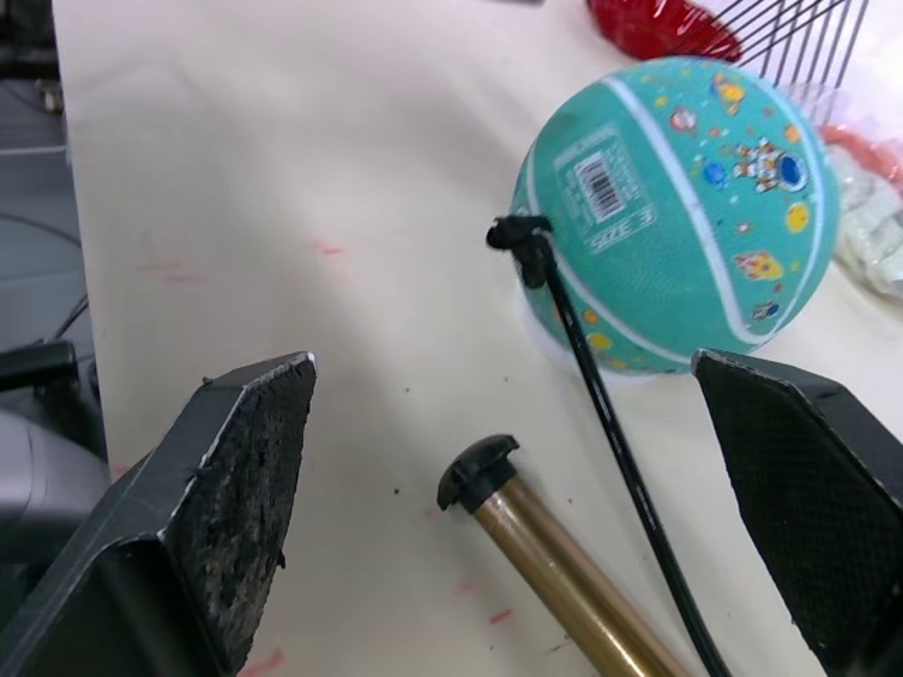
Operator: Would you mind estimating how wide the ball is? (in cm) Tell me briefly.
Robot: I'd estimate 12.7 cm.
